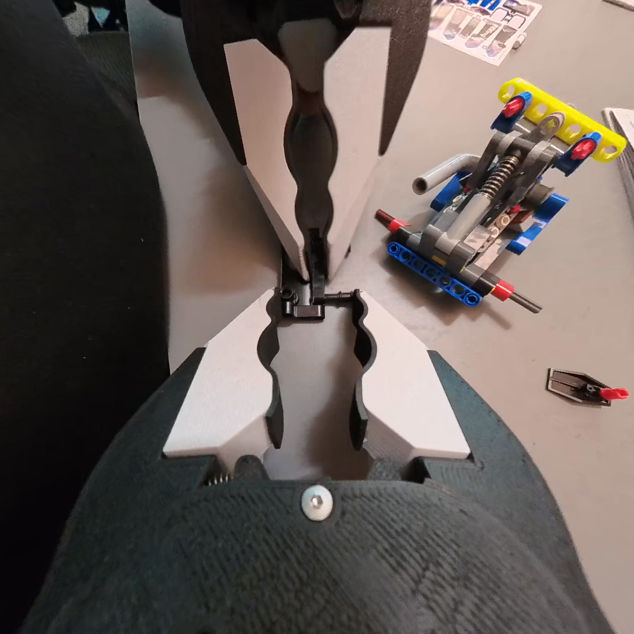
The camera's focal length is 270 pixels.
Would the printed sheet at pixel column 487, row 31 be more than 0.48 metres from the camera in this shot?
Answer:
no
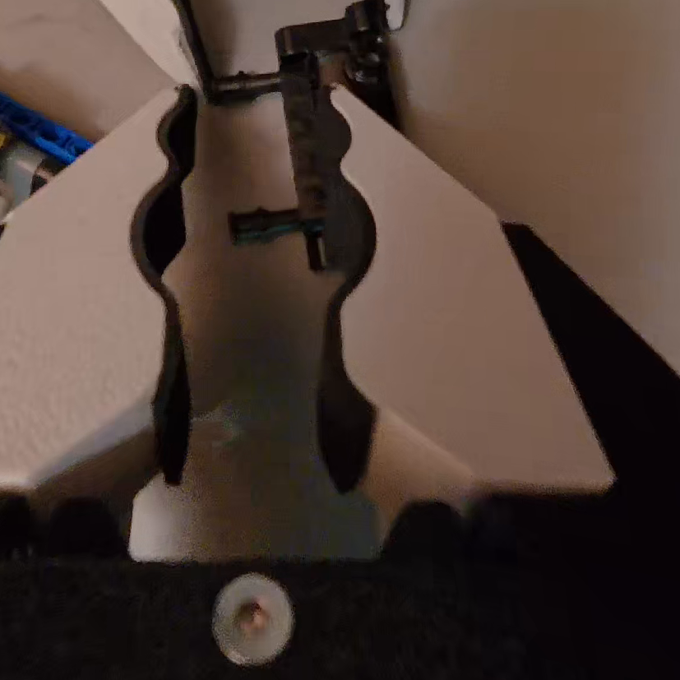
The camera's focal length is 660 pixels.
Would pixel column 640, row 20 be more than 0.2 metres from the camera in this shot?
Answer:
no
